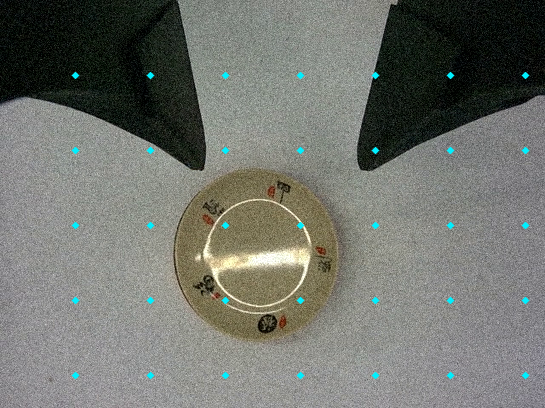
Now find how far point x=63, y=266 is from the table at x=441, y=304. That's roughly 37.9 centimetres.
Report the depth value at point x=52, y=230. Roughly 36.4 centimetres.
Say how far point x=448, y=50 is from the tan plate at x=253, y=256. My estimate is 25.2 centimetres.
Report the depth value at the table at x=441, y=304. Depth: 28.4 centimetres.
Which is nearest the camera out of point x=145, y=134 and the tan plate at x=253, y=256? Going with point x=145, y=134.
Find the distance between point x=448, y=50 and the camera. About 7.5 centimetres.
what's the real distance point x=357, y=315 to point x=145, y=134 I get 25.9 centimetres.
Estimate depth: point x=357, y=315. Depth: 29.6 centimetres.
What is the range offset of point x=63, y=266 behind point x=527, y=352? Just about 8.8 centimetres.
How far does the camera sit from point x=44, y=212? It's 36.7 centimetres away.
